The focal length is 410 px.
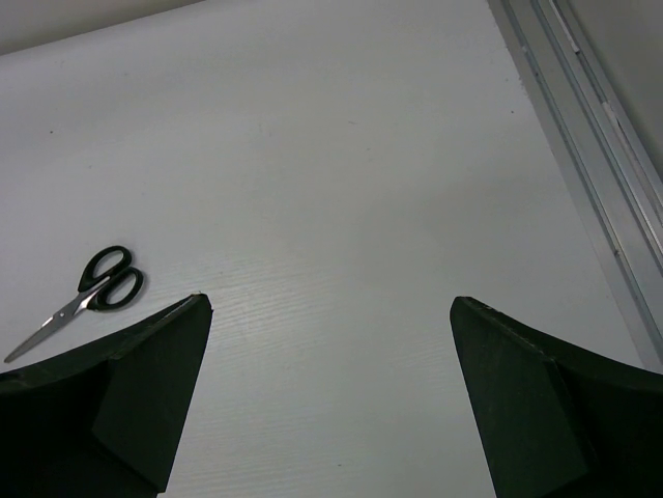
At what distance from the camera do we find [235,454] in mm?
333

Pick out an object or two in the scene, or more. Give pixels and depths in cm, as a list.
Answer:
- metal rail (591, 145): 38.6 cm

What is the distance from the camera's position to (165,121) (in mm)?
467

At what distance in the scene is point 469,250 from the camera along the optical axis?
362mm

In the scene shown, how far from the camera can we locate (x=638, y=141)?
0.387 metres

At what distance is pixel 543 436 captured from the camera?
8.4cm

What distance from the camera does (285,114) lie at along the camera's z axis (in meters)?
0.444

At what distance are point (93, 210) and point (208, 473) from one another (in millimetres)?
295

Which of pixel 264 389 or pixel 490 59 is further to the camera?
pixel 490 59

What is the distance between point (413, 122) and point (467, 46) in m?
0.114

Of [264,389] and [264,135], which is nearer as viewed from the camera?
[264,389]

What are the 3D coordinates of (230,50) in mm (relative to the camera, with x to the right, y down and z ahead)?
(-117, -237, 489)

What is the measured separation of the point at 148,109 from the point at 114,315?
9.58 inches

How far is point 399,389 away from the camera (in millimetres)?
332

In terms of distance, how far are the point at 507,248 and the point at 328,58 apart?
28.6cm

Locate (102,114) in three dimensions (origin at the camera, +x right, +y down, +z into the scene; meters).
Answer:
(-0.271, -0.159, 0.485)

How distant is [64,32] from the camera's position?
546 mm
